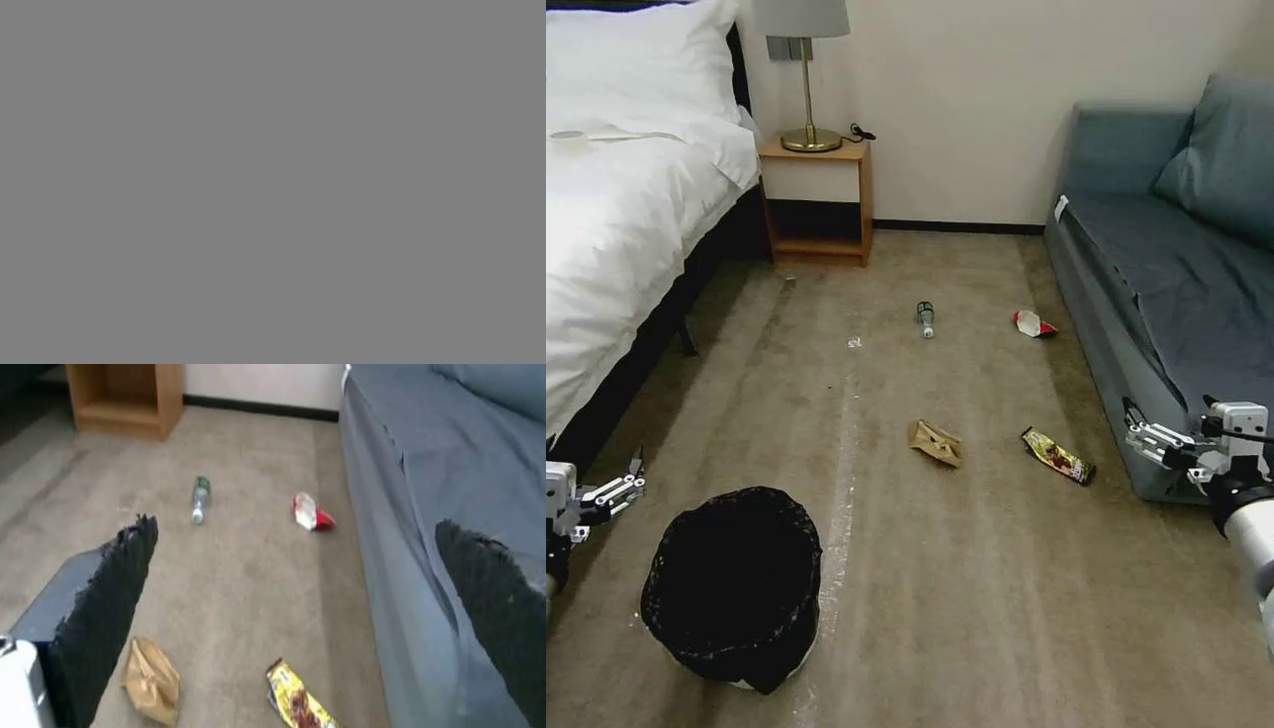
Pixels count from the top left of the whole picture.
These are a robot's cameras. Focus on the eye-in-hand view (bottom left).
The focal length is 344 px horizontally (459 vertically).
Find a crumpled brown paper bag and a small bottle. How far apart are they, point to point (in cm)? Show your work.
Crumpled brown paper bag: at (152, 680), depth ≈ 67.0 cm
Small bottle: at (199, 496), depth ≈ 118.7 cm
Offset across the image ≈ 31.1 cm
Depth offset = 118.7 - 67.0 = 51.7 cm
Straight-line distance = sqrt(offset across the image^2 + depth offset^2) = sqrt(31.1^2 + 51.7^2) = 60.3 cm
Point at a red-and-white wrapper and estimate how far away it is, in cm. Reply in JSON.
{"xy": [311, 512], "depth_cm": 117.7}
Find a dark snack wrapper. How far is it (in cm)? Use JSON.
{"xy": [309, 707], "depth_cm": 72.4}
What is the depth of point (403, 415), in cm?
103.3
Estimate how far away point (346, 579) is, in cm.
103.1
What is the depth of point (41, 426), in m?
1.554
